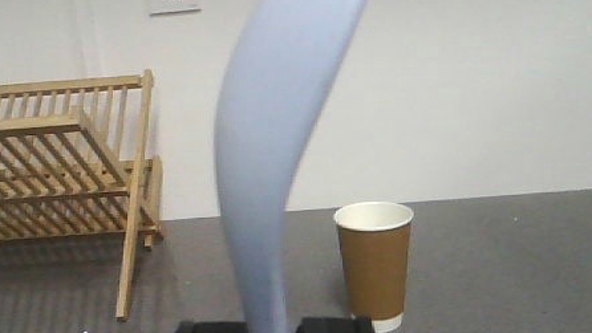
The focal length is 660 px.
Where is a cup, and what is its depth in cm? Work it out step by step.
Location: (382, 272)
Edges: (342, 263), (407, 269)
Size in the image = √((407 - 342)² + (269 - 263)²) = 65 px
True size ≈ 7.0 cm
Depth = focal length · true size / size in the image = 660 · 7.0 / 65 = 71.1 cm
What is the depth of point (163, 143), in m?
1.136
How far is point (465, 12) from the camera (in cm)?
106.3
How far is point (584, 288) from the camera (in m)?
0.801
